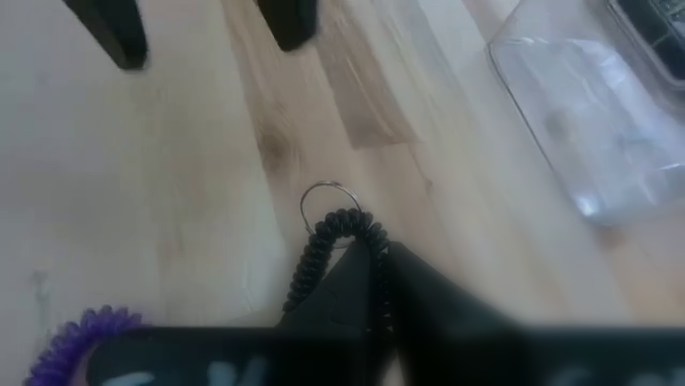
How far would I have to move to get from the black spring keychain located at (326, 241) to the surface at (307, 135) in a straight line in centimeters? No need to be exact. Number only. 6
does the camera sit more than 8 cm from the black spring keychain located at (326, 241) yes
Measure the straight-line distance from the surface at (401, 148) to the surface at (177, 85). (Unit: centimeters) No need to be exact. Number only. 11
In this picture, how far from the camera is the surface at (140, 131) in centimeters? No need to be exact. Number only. 13
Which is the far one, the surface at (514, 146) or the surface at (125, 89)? surface at (514, 146)
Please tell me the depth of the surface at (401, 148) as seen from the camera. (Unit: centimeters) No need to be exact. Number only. 18
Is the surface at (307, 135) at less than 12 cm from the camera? no
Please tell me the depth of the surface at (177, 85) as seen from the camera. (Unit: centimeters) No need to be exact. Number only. 15
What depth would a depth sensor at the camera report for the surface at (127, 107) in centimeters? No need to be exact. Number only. 13
